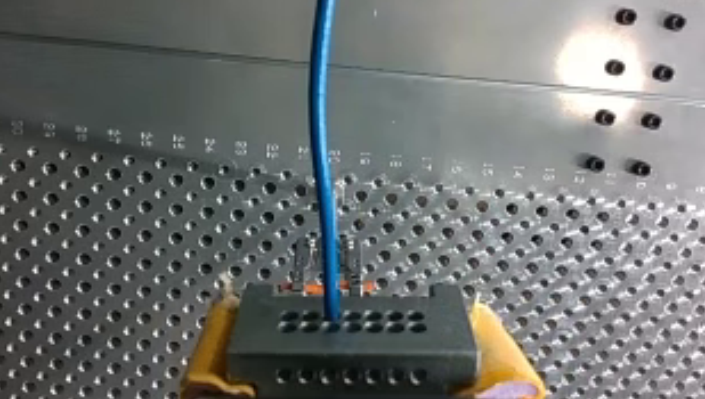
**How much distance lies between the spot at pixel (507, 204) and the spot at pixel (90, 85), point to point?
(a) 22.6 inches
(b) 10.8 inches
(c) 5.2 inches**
b

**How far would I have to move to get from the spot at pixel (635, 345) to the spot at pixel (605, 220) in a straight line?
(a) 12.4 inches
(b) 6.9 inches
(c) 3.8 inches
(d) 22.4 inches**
c

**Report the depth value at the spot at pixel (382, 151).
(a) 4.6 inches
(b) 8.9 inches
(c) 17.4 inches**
c

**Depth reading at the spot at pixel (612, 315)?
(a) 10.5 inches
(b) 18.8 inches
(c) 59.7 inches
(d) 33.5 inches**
b

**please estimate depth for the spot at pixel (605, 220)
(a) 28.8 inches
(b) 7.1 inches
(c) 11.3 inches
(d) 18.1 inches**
d

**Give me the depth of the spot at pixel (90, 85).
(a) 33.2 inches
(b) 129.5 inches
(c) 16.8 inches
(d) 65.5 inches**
c

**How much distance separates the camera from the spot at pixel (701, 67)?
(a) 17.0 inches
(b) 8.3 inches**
a

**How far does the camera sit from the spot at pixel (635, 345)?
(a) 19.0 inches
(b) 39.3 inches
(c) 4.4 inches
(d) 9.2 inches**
a

